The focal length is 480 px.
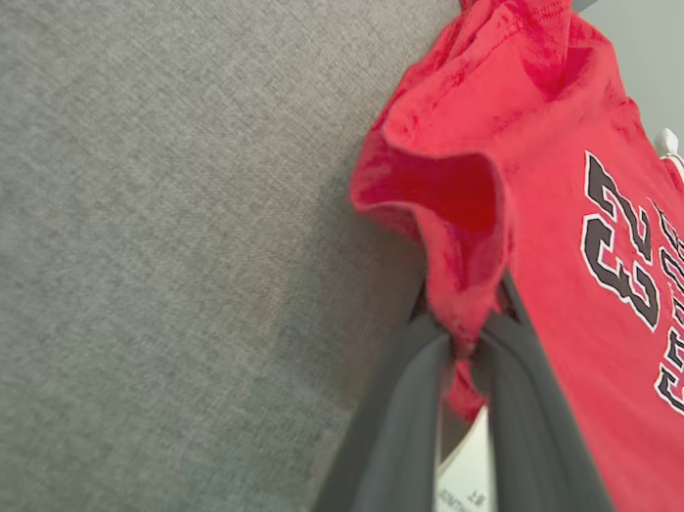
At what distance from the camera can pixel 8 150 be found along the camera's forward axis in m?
0.115

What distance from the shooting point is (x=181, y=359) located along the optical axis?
0.123 m

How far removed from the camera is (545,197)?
0.219m

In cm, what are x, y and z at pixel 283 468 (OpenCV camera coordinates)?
(-1.4, 5.4, 13.0)

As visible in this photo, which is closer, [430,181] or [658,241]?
[430,181]

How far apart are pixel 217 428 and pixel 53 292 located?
4.7 cm

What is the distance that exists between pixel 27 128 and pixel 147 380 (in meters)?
0.061

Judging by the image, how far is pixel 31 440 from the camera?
0.356 feet

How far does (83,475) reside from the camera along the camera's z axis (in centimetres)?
11.1

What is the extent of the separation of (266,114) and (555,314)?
14.2 cm

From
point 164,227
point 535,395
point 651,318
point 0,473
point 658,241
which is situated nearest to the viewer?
point 535,395

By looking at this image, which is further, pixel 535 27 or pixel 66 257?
pixel 535 27

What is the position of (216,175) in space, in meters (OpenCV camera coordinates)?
(-0.032, -0.022, 0.136)

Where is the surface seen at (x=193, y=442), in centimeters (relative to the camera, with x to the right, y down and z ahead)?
(-3.3, 4.3, 12.2)

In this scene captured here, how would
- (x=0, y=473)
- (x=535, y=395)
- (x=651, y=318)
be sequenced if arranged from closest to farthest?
(x=535, y=395) < (x=0, y=473) < (x=651, y=318)

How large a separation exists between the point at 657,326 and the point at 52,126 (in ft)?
0.947

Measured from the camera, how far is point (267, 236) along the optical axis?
5.50 inches

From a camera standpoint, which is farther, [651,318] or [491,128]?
[651,318]

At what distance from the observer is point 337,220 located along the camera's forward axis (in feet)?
0.499

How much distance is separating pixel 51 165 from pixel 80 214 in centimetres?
1.2

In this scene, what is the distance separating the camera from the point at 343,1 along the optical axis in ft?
0.589

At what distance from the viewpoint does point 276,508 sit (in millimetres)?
128
